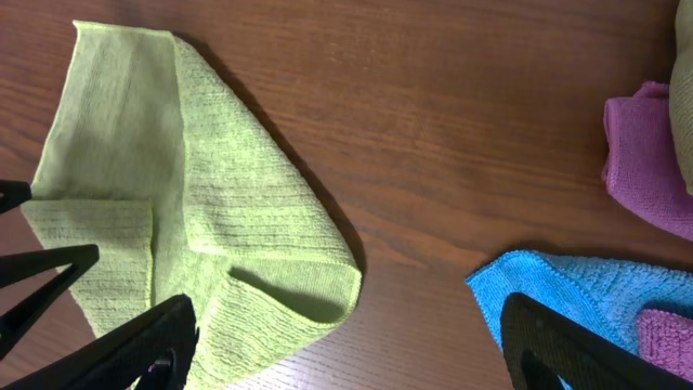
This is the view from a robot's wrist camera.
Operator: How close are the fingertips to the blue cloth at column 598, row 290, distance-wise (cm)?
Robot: 19.1
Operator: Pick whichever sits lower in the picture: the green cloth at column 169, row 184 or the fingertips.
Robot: the fingertips
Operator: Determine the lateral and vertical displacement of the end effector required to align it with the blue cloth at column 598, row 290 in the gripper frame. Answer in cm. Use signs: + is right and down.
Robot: (15.2, 6.8)
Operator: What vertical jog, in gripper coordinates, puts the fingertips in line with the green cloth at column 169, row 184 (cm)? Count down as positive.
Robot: 4.3
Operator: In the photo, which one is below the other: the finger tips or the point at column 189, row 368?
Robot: the point at column 189, row 368
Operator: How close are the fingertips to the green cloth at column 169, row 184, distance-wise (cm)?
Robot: 24.8
